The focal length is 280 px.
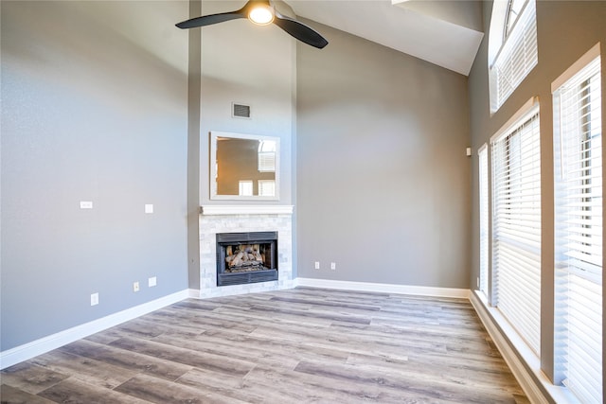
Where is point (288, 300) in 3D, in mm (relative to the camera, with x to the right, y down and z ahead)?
(-206, 1384, 3865)

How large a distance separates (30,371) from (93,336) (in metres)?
0.60

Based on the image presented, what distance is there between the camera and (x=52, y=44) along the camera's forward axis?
2.54 metres

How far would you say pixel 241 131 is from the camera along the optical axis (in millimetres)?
4168

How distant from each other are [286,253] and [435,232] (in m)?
2.25

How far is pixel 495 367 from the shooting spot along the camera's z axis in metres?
2.20

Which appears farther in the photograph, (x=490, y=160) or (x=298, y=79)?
(x=298, y=79)

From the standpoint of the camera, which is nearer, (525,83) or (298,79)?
(525,83)

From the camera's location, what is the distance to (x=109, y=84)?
9.91 ft

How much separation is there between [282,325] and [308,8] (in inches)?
179

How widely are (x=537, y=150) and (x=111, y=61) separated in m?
4.09

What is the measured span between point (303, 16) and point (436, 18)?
2.34 metres

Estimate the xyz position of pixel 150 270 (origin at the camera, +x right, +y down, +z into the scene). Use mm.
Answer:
(-1934, 862, 3479)

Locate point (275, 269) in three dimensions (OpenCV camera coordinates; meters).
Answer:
(-0.44, 1.07, 4.36)

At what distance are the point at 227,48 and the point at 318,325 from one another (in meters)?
4.03

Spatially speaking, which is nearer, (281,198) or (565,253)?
(565,253)

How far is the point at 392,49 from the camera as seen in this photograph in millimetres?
4141

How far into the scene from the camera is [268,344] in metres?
2.61

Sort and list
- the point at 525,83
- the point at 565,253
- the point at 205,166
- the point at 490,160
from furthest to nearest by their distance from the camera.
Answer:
the point at 205,166, the point at 490,160, the point at 525,83, the point at 565,253

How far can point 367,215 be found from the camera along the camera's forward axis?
14.0 feet

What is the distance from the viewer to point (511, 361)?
7.07 ft

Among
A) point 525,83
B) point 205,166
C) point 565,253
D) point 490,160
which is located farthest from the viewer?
point 205,166

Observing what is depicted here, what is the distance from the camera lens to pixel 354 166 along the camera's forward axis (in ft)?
14.3
